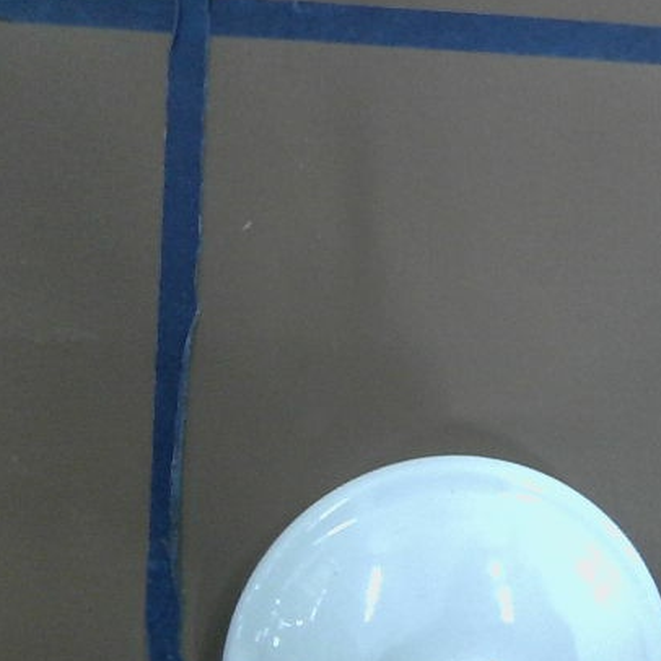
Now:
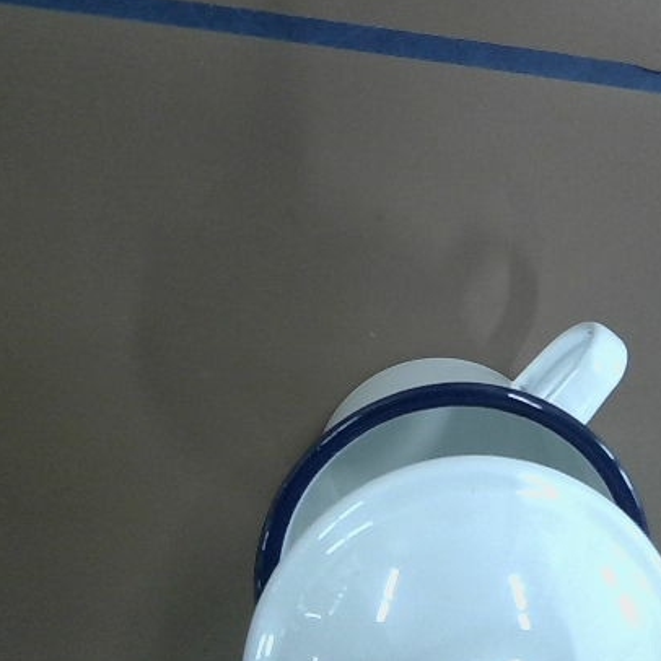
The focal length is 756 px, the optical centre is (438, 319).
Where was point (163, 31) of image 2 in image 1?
[634, 73]
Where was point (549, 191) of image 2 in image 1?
out of view
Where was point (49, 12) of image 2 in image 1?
[470, 56]
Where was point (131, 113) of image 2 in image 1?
[593, 194]
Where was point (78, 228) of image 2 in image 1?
[524, 370]
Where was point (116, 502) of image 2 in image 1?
out of view
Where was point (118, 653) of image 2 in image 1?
out of view
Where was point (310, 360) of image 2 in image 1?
out of view
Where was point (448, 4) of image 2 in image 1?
out of view
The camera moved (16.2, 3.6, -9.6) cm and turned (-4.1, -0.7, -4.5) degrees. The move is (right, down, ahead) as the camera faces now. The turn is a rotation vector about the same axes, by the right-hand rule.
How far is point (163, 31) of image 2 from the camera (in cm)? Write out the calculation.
Same point in image 1: (634, 73)
Lens distortion: small
Without the rotation = (634, 73) rotated by (4.1, 0.7, 4.5) degrees = (671, 28)
Parallax in x = 671 - 163 = 508 px
Pixels from centre = 671 - 438 = 233 px
Depth = (focal length × move right - pixels from centre × move ahead) / parallax = (756 × 16.2 - 233 × (-9.6)) / 508 = (12247.2 - (-2236.8)) / 508 = 14484 / 508 = 28.5 cm
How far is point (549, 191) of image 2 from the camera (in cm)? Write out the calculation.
Same point in image 1: out of view, so can't triangulate
Estimated depth ≈ 29.9 cm
